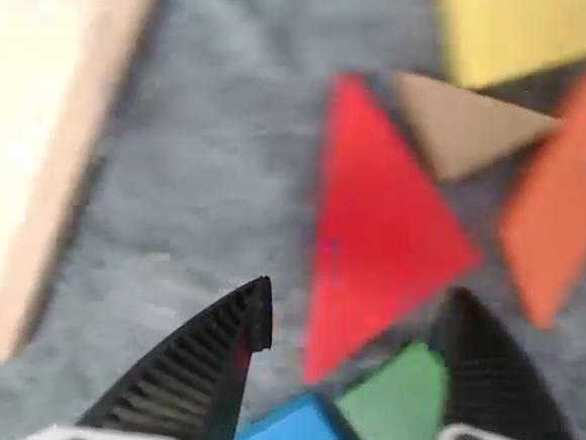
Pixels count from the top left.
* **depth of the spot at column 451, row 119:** 4.9 in
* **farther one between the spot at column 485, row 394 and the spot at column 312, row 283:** the spot at column 312, row 283
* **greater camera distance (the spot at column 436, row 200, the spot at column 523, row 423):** the spot at column 436, row 200
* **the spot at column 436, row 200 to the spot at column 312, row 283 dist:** 1.8 in
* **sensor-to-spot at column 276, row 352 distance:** 6.0 in
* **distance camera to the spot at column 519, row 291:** 5.7 in
